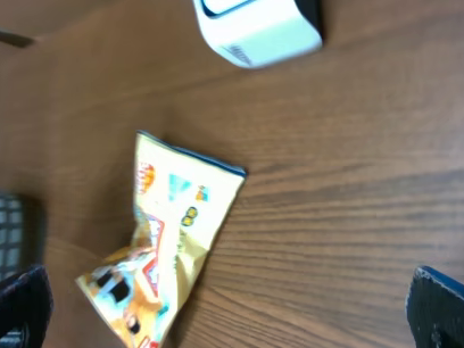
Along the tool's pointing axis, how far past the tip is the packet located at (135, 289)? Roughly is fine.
21 centimeters
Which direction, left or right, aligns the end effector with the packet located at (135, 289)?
left
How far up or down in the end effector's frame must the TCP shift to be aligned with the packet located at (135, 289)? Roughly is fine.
down 21 centimeters
